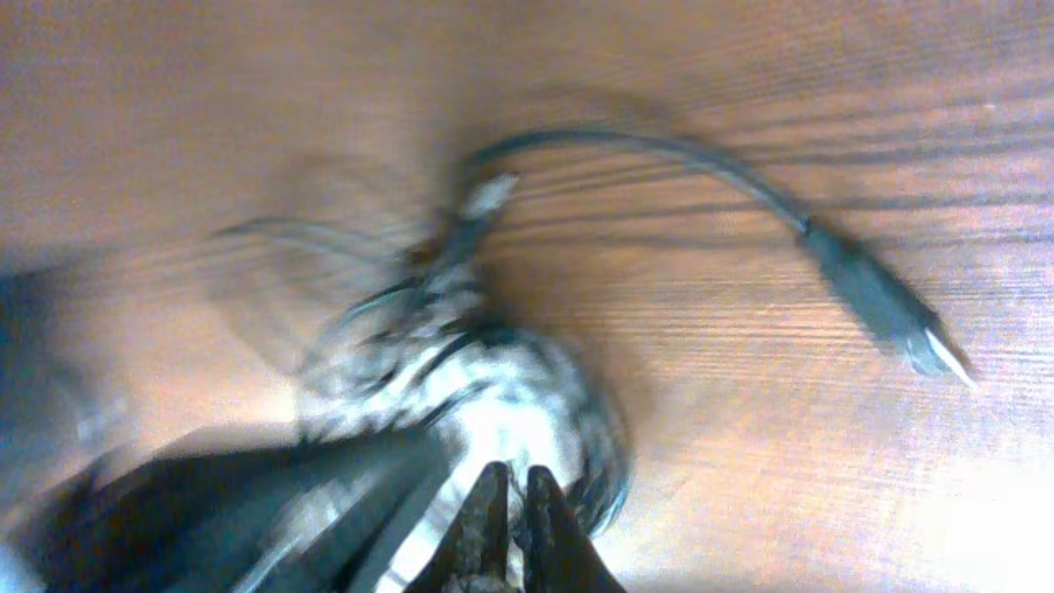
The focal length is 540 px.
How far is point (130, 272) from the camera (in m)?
0.300
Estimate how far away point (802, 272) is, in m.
0.139
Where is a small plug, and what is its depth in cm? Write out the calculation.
Location: (901, 322)
Edge pixels: (807, 227), (951, 372)
Size in the image = √((951 - 807)² + (372 - 227)²) = 204 px
True size ≈ 5.0 cm
Depth = focal length × true size / size in the image = 540 × 5.0 / 204 = 13.2 cm
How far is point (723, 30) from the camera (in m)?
0.127
